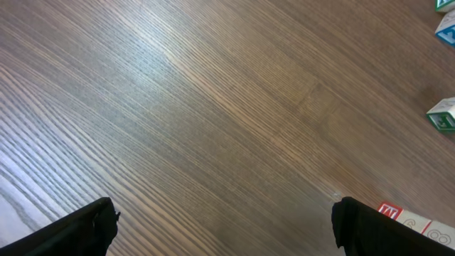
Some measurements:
Input: how much left or right till im lined up with the green-lettered cube located at (441, 114)
Reply in plain English.
Output: My estimate is 252 millimetres to the right.
Input: Going 340 millimetres along the direction the fingers point: short of the green-lettered cube located at (441, 114) still?
Output: No
